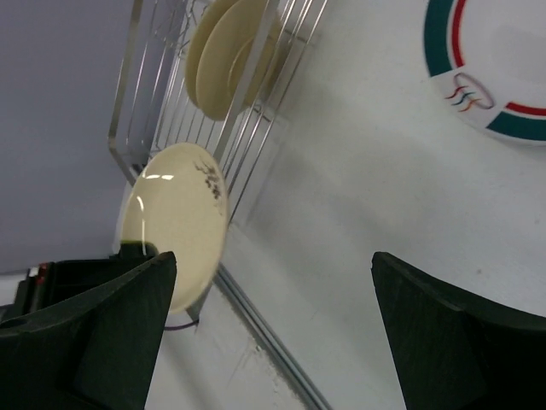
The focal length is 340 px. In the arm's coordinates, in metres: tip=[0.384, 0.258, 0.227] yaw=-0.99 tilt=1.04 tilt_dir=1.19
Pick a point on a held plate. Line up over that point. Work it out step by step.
Held plate: at (175, 226)
Going straight down, the gripper lands at: (450, 219)
Error right in the image ≈ -0.190 m
Error up in the image ≈ -0.005 m
Image right, in the arm's axes = (cos(yaw), sin(yaw)) = (cos(-0.99), sin(-0.99)) = (0.549, -0.836)
Image up, in the arm's axes = (-sin(yaw), cos(yaw)) = (0.836, 0.549)
Move = error right × image right + error up × image up = -0.190 × (0.549, -0.836) + (-0.005) × (0.836, 0.549) = (-0.108, 0.156) m
New position = tip + move = (0.384, 0.258) + (-0.108, 0.156) = (0.276, 0.414) m
Distance to move = √((-0.108)² + 0.156²) = 0.190 m
Lined up already (within 0.02 m)? 0.190 ≥ 0.02, so no
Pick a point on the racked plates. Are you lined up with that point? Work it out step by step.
Racked plates: at (230, 51)
Going straight down, the gripper lands at: (450, 219)
Error right in the image ≈ -0.182 m
Error up in the image ≈ 0.175 m
Image right, in the arm's axes = (cos(yaw), sin(yaw)) = (cos(-0.99), sin(-0.99)) = (0.549, -0.836)
Image up, in the arm's axes = (-sin(yaw), cos(yaw)) = (0.836, 0.549)
Move = error right × image right + error up × image up = -0.182 × (0.549, -0.836) + 0.175 × (0.836, 0.549) = (0.046, 0.248) m
New position = tip + move = (0.384, 0.258) + (0.046, 0.248) = (0.430, 0.506) m
Distance to move = √(0.046² + 0.248²) = 0.252 m
Lined up (within 0.02 m)? 0.252 ≥ 0.02, so no
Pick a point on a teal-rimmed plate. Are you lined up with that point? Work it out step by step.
Teal-rimmed plate: at (499, 64)
Going straight down, the gripper lands at: (450, 219)
Error right in the image ≈ 0.042 m
Error up in the image ≈ 0.130 m
Image right, in the arm's axes = (cos(yaw), sin(yaw)) = (cos(-0.99), sin(-0.99)) = (0.549, -0.836)
Image up, in the arm's axes = (-sin(yaw), cos(yaw)) = (0.836, 0.549)
Move = error right × image right + error up × image up = 0.042 × (0.549, -0.836) + 0.130 × (0.836, 0.549) = (0.132, 0.036) m
New position = tip + move = (0.384, 0.258) + (0.132, 0.036) = (0.516, 0.294) m
Distance to move = √(0.132² + 0.036²) = 0.137 m
Lined up (within 0.02 m)? 0.137 ≥ 0.02, so no
